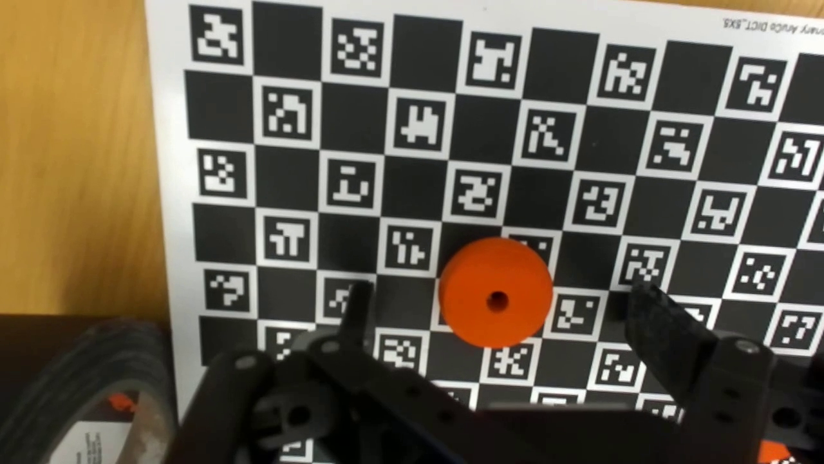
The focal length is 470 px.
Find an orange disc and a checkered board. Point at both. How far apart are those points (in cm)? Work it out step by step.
Orange disc: pixel (496, 277), depth ≈ 14.9 cm
Checkered board: pixel (351, 187), depth ≈ 14.9 cm
Gap across the image ≈ 5.3 cm
Depth gap = 14.9 − 14.9 = 0.0 cm
Total distance = √(gap across the image² + depth gap²) = √(5.3² + 0.0²) = 5.3 cm
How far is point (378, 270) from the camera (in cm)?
15.8
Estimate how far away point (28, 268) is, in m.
0.166
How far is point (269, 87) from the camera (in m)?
0.139
